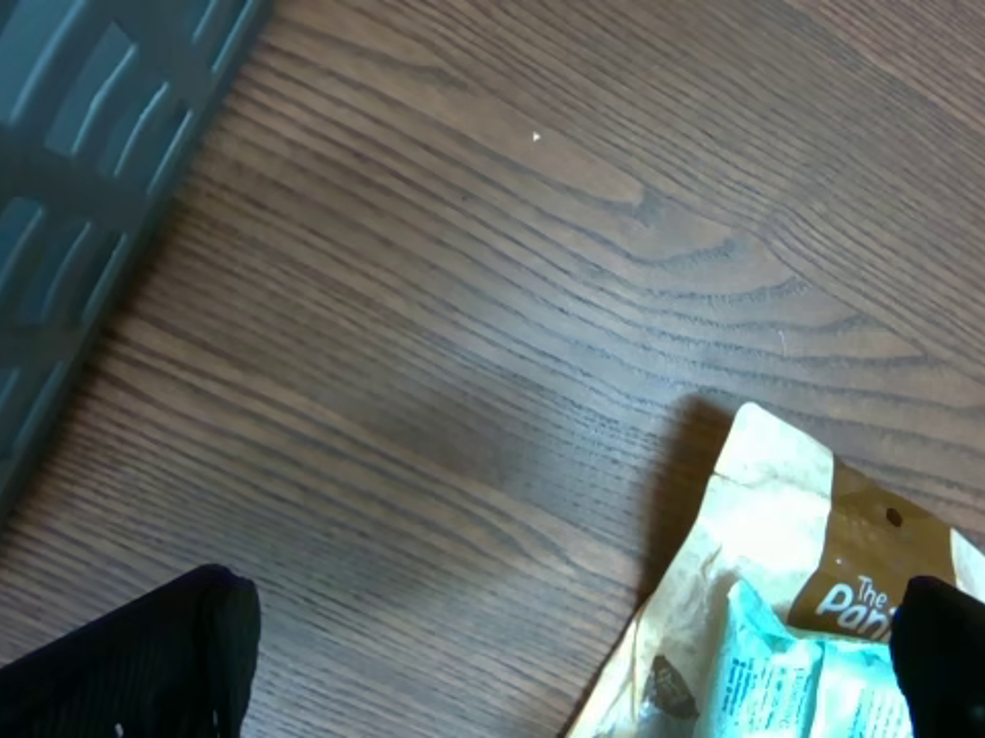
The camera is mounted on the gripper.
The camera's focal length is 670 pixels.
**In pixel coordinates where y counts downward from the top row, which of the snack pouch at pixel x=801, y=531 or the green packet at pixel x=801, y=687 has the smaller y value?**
The snack pouch.

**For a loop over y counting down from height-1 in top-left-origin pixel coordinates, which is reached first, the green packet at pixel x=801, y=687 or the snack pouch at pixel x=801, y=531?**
The green packet.

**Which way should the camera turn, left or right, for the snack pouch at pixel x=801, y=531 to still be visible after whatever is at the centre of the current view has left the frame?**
Right.

